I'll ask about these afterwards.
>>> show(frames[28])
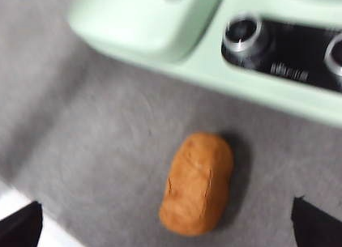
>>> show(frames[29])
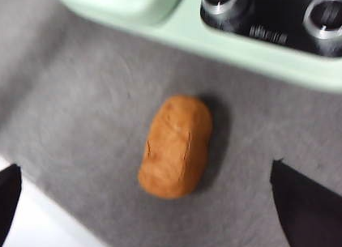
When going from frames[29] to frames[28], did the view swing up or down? Up.
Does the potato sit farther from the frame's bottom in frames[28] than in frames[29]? No.
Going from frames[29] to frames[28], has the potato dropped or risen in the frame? Dropped.
